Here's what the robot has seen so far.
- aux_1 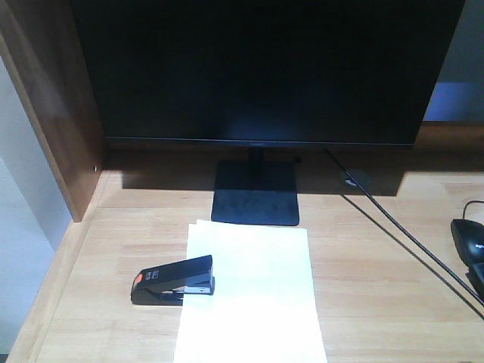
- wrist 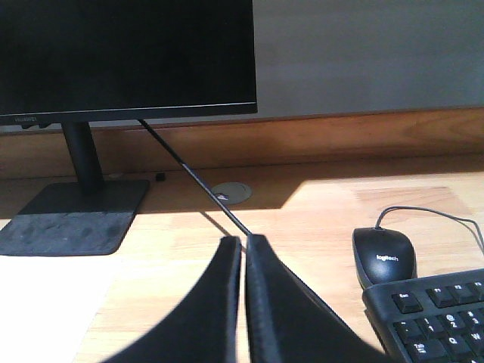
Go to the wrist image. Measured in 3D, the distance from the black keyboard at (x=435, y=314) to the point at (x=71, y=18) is 44.5 centimetres.
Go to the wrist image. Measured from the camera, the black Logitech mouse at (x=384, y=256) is 38.3 centimetres away.
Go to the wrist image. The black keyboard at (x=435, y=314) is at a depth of 31.4 centimetres.
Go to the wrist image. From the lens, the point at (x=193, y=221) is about 51.4 centimetres away.
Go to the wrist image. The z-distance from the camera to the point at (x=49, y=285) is 41.5 centimetres.
